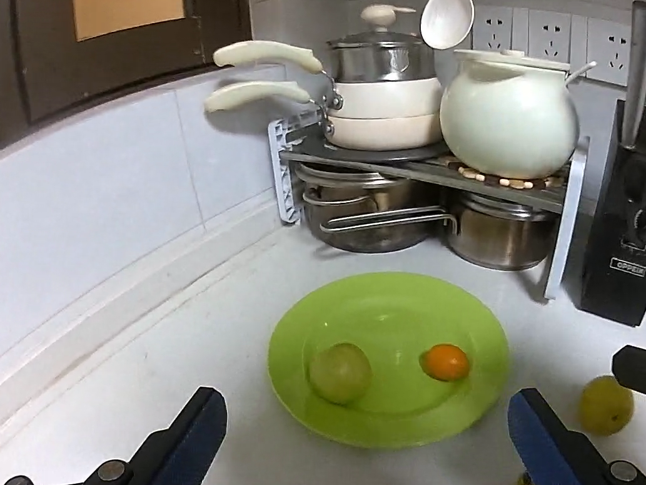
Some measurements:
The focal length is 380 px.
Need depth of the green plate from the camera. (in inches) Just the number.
11.4
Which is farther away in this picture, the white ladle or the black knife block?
white ladle
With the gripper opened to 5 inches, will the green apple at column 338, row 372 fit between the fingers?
yes
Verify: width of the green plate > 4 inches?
yes
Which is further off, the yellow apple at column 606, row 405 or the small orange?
small orange
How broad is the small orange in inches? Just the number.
1.7
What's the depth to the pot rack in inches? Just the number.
16.3
